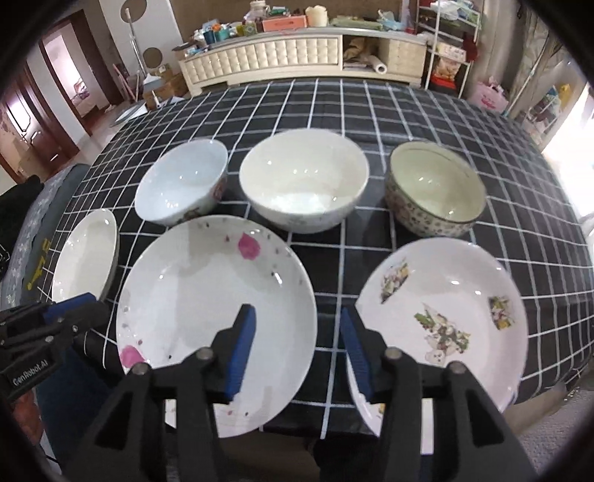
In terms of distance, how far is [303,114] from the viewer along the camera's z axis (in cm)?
32.0

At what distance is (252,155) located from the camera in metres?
0.199

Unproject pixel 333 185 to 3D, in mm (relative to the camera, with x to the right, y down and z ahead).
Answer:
(36, -69, 228)

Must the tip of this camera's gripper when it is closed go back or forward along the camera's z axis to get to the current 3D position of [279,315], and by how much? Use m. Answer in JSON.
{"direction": "forward", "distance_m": 0.047}

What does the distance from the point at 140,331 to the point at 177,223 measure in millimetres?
113

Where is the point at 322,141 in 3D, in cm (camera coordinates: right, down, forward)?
(2.4, -11.0, 20.8)

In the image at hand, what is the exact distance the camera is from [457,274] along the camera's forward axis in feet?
0.549

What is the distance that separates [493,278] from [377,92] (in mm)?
395

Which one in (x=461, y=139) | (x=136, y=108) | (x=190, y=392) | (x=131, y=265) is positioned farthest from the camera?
(x=136, y=108)

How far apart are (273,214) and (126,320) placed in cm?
17.5

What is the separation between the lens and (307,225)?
0.174m

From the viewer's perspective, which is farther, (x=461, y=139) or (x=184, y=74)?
(x=184, y=74)

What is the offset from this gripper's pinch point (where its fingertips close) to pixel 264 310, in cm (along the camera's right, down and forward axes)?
(-2.9, 1.2, 5.3)

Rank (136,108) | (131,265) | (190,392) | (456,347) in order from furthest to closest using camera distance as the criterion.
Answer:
(136,108), (131,265), (456,347), (190,392)

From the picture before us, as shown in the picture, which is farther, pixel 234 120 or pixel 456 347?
pixel 234 120

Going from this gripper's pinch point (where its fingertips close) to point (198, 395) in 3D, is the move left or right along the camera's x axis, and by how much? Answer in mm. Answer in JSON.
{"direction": "left", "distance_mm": 32}

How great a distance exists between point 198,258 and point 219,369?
15.4cm

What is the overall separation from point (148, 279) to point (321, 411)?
0.652 feet

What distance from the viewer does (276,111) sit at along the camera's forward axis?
33.3cm

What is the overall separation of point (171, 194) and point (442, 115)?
473 mm

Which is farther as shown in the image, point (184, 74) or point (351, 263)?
point (184, 74)

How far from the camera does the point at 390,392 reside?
0.063m

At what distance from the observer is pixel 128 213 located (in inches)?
10.49

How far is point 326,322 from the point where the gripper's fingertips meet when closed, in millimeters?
61

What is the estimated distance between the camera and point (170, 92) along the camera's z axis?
1.271m

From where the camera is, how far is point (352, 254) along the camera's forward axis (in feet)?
0.675

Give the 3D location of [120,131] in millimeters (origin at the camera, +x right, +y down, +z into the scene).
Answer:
(-510, -345, 430)
